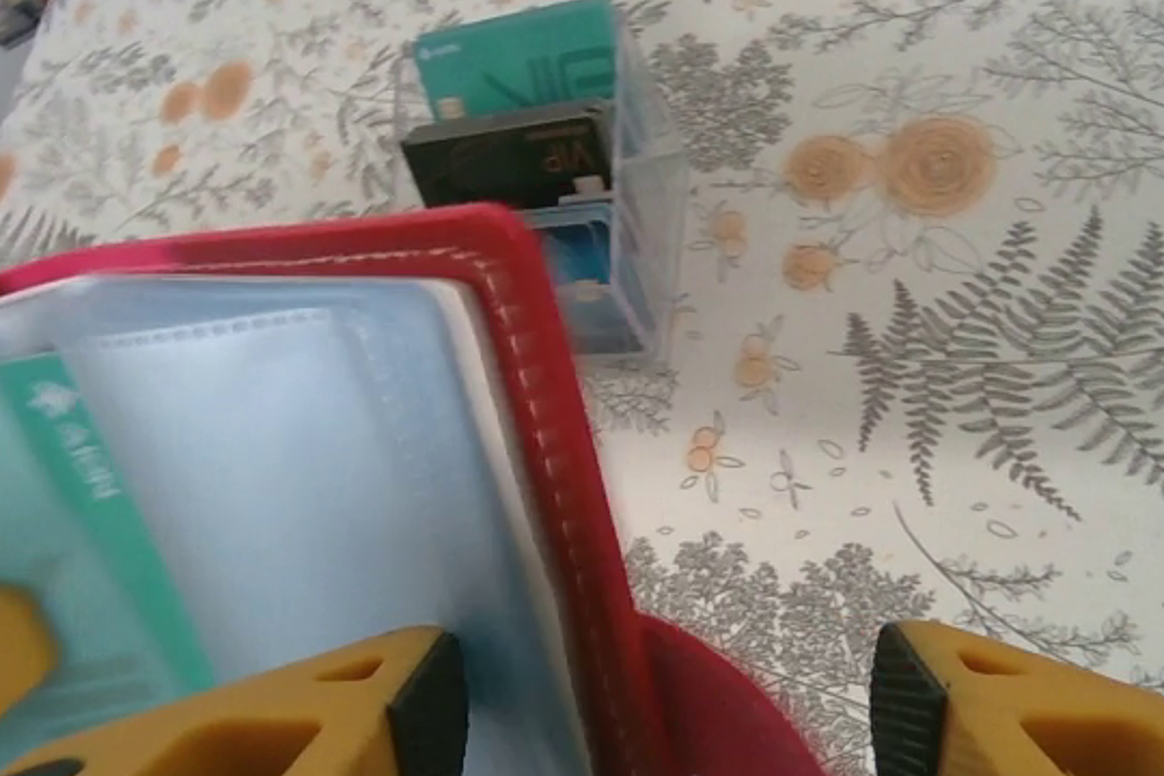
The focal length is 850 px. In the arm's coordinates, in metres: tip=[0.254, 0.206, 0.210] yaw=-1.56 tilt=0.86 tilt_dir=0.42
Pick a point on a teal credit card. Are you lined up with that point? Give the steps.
Teal credit card: at (91, 490)
Going straight down, the gripper lands at: (669, 667)
Offset right in the image ~ -0.078 m
Offset up in the image ~ 0.022 m
Image right, in the arm's axes = (cos(yaw), sin(yaw)) = (cos(-1.56), sin(-1.56)) = (0.011, -1.000)
Image up, in the arm's axes = (-sin(yaw), cos(yaw)) = (1.000, 0.011)
Move = offset right * image right + offset up * image up = -0.078 * (0.011, -1.000) + 0.022 * (1.000, 0.011) = (0.021, 0.078) m
New position = tip + move = (0.254, 0.206) + (0.021, 0.078) = (0.275, 0.284) m
Distance to move = sqrt(0.021**2 + 0.078**2) = 0.081 m
Lined up (within 0.02 m)? 0.081 >= 0.02, so no
